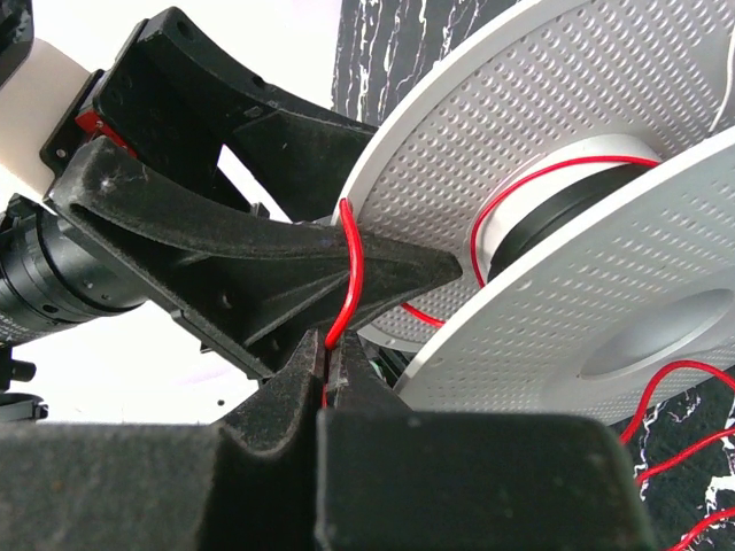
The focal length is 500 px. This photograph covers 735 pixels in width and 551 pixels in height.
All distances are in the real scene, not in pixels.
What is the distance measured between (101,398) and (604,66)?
2.658 ft

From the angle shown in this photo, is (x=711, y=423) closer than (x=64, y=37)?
Yes

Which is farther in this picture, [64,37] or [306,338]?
[64,37]

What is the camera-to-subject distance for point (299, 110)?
0.192 m

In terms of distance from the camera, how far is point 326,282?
16.7 cm

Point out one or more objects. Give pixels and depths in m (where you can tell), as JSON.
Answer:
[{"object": "cables", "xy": [354, 264]}, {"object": "white perforated spool", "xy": [663, 264], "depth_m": 0.117}]

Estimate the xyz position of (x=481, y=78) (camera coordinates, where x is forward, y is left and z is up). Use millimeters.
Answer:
(138, -31, 54)

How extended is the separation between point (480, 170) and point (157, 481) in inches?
6.01

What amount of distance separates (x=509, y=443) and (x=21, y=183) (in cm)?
15.4

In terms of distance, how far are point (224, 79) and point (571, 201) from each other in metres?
0.129

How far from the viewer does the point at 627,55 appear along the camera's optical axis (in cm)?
14.8

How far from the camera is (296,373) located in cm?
10.3

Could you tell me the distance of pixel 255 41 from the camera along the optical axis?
2.122ft

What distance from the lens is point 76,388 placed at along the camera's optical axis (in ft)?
2.385

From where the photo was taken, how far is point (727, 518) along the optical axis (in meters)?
0.246

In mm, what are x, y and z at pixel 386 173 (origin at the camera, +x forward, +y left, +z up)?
(155, -6, 31)

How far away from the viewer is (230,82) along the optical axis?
0.183 metres

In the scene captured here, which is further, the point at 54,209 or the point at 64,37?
the point at 64,37
